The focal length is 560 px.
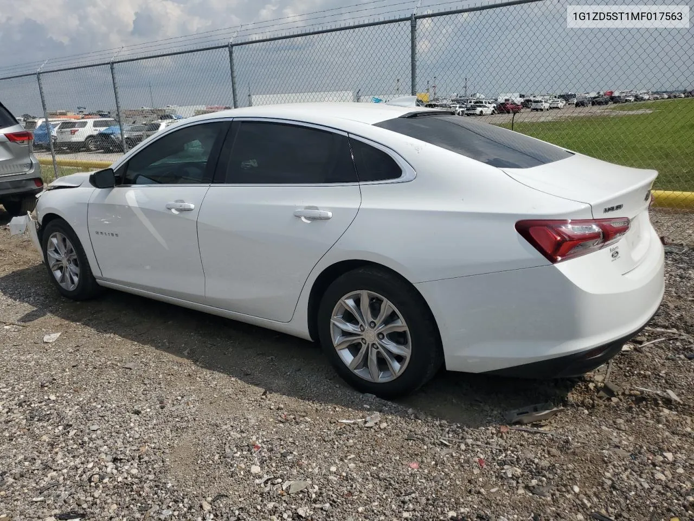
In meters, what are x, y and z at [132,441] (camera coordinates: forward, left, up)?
(2.87, 1.10, -0.92)

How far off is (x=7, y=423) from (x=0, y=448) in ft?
0.87

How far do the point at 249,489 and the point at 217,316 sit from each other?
223 centimetres

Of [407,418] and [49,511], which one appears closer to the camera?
[49,511]

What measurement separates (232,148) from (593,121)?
16.4 ft

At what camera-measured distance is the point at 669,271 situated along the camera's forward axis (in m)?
4.85

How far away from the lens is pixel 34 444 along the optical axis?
2.88 m

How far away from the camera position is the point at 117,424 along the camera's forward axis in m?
3.02

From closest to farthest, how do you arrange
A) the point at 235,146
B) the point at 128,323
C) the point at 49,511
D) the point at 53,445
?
the point at 49,511 < the point at 53,445 < the point at 235,146 < the point at 128,323

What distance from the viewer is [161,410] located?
3.16 m

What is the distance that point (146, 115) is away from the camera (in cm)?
1073

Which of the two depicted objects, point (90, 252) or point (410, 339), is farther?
point (90, 252)

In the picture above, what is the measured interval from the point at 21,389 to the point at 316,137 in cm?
238

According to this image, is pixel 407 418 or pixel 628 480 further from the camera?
pixel 407 418

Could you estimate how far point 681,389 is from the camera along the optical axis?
10.2 ft

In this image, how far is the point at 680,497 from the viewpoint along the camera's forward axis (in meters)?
2.29

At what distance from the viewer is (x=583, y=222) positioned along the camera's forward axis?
252 cm

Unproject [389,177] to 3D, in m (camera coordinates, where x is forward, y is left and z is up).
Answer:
(3.01, -0.23, 0.45)

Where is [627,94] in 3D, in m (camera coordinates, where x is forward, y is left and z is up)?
(5.68, -2.84, 1.68)

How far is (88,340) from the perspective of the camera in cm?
417

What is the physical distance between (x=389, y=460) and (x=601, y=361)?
1107 mm

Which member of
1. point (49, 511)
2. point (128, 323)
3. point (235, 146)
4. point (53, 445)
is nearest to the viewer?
point (49, 511)

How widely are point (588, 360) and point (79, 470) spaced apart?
243 cm
